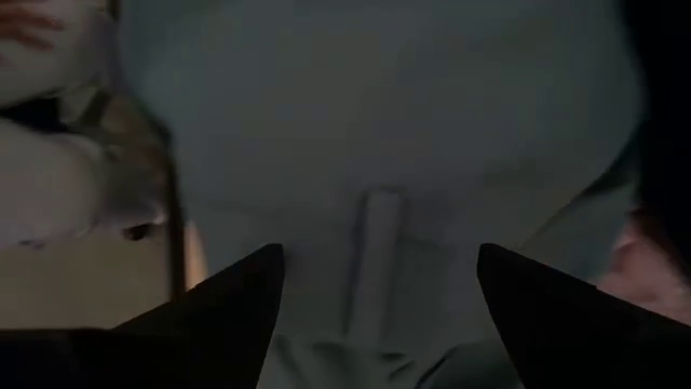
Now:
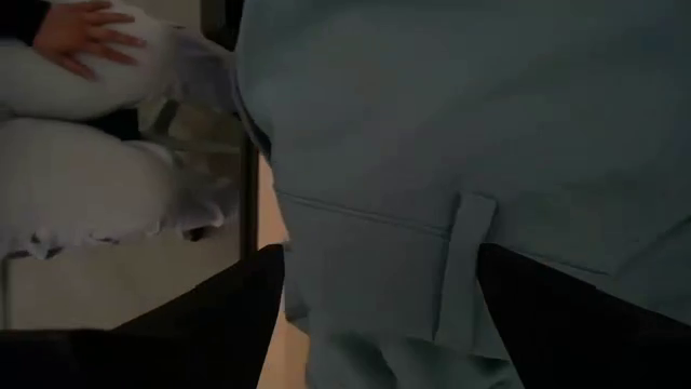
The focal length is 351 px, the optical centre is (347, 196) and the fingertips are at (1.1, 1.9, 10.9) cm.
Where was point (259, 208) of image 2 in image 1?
[181, 206]
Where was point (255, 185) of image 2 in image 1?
[179, 181]
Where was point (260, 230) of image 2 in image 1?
[185, 229]
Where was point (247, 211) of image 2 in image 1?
[173, 209]
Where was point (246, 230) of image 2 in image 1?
[173, 229]
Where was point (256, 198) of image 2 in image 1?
[178, 196]
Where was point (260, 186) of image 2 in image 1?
[179, 184]
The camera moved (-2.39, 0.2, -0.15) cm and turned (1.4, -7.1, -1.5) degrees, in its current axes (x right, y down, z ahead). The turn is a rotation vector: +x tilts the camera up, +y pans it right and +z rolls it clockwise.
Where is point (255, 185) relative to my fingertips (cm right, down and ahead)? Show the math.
Match in image 1: (179, 181)
Lens distortion: small
Without the rotation = (179, 181) rotated by (-1.4, 7.1, 1.5) degrees = (230, 186)
Disparity in x = 230 − 255 = -25 px
Pixels from centre = 230 − 347 = -117 px
Depth = (focal length × move right − pixels from centre × move ahead) / disparity = (351 × (-2.39) − (-117) × (-0.15)) / (-25) = (-838.89 − 17.55) / (-25) = -856.44 / (-25) = 34.3 cm
Right of the camera = (x − centre x) × depth / focal length = (255 − 347) × 34.3 / 351 = -9.0 cm
Down from the camera = (y − centre y) × depth / focal length = (185 − 196) × 34.3 / 351 = -1.1 cm
From the fingertips = (right, down, depth) − fingertips = (-9.0, -1.1, 34.3) − (1.1, 1.9, 10.9) = (-10.1, -3.0, 23.4) cm
Would the fingertips close on that exact spot? no
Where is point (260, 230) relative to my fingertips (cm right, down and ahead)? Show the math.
Match in image 1: (185, 229)
Lens distortion: small, but there's too little parallax to triangulate reliably
Estimated depth ≈ 34.4 cm
Right of the camera = (x − centre x) × depth / focal length = (260 − 347) × 34.4 / 351 = -8.5 cm
Down from the camera = (y − centre y) × depth / focal length = (230 − 196) × 34.4 / 351 = 3.3 cm
From the fingertips = (right, down, depth) − fingertips = (-8.5, 3.3, 34.4) − (1.1, 1.9, 10.9) = (-9.6, 1.4, 23.5) cm
Would the fingertips close on that exact spot? no
